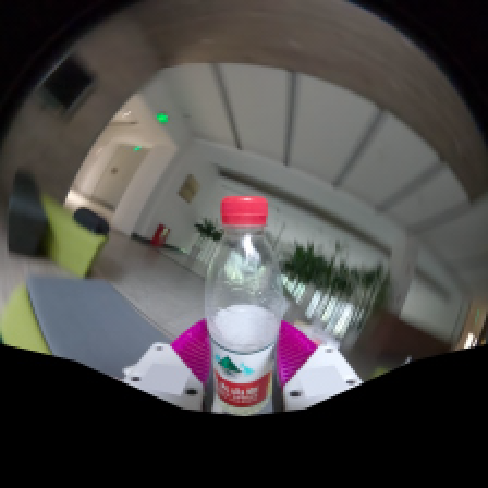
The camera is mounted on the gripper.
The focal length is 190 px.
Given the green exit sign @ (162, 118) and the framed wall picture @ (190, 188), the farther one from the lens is the framed wall picture.
